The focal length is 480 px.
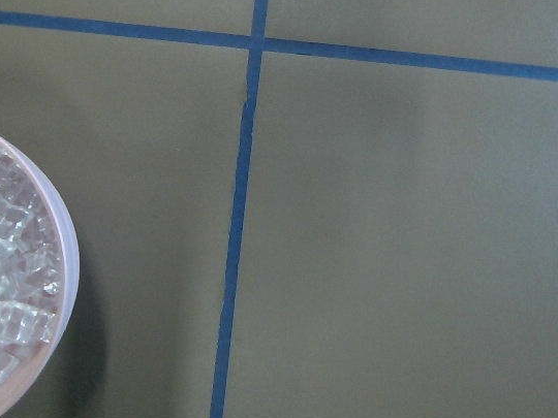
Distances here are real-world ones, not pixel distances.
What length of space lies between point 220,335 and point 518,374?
0.759 feet

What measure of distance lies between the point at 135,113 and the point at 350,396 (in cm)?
27.4

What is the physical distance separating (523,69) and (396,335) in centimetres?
22.6

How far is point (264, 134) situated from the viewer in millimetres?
364

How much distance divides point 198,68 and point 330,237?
0.538 ft

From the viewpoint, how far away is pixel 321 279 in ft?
1.213

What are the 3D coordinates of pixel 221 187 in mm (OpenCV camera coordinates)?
(-44, -17, 364)

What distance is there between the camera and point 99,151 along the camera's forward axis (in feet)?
1.180

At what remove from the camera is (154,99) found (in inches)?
14.18

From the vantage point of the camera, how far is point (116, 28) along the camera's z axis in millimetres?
357

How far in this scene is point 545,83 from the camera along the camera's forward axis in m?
0.371

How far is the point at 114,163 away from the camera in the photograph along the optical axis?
0.361m

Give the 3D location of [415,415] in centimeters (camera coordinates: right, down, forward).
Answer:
(10.5, 15.9, 37.6)

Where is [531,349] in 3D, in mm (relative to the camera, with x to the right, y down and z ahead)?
(195, 108, 377)

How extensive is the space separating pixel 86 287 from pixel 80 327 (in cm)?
3.1

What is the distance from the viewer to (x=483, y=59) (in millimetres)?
368

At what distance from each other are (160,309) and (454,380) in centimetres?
23.2

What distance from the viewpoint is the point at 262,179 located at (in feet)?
1.199
